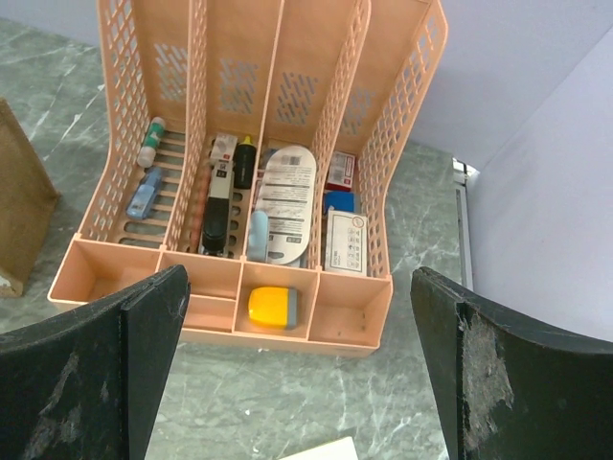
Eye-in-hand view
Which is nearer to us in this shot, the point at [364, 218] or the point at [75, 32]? point at [364, 218]
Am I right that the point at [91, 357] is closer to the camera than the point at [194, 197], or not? Yes
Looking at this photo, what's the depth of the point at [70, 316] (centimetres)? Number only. 9.2
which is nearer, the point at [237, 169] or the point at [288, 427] point at [288, 427]
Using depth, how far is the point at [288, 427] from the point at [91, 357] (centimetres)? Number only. 35.9
